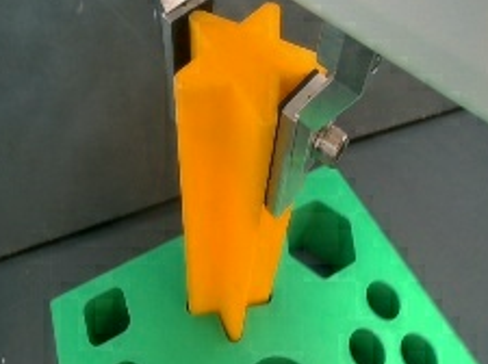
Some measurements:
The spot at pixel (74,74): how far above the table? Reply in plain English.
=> It's 8.1 cm up.
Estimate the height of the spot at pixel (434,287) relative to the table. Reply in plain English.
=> Its height is 0.0 cm.
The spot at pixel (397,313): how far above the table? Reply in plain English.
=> It's 4.6 cm up.
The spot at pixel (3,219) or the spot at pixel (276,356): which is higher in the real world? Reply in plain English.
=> It's the spot at pixel (276,356).
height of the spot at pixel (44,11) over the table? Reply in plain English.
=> Its height is 11.1 cm.
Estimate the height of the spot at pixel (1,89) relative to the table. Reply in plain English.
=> Its height is 8.2 cm.
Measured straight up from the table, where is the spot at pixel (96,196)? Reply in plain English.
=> It's 2.0 cm up.
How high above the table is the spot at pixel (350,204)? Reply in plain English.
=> It's 5.2 cm up.
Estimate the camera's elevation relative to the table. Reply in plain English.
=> It's 24.5 cm up.
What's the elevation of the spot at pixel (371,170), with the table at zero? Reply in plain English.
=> Its height is 0.0 cm.
